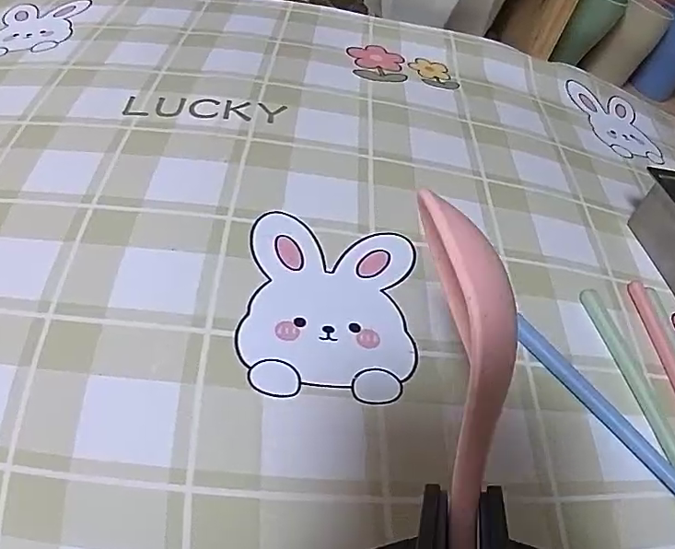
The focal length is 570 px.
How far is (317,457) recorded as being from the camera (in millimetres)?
185

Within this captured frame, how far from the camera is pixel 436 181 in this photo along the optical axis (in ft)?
0.982

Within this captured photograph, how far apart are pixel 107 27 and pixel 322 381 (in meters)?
0.315

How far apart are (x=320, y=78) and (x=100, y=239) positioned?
183 mm

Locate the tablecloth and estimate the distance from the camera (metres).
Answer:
(95, 314), 0.206 metres

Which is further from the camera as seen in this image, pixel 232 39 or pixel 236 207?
pixel 232 39

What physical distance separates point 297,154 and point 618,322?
18.4 cm

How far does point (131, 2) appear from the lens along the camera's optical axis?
0.391m

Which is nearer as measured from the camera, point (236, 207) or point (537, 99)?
point (236, 207)

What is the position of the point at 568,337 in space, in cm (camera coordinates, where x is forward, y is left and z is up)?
(24.2, -10.5, -2.8)

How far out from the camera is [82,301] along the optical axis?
0.209 m

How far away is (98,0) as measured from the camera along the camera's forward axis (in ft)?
1.275

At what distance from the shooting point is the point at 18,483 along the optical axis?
15.8cm

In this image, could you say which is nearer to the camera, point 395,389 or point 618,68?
point 395,389

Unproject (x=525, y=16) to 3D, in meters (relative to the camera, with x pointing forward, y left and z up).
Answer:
(0.456, -0.156, 0.239)

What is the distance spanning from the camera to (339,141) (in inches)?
12.05

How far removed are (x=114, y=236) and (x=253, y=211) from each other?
6.4 cm

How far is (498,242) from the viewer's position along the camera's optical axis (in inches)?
10.88
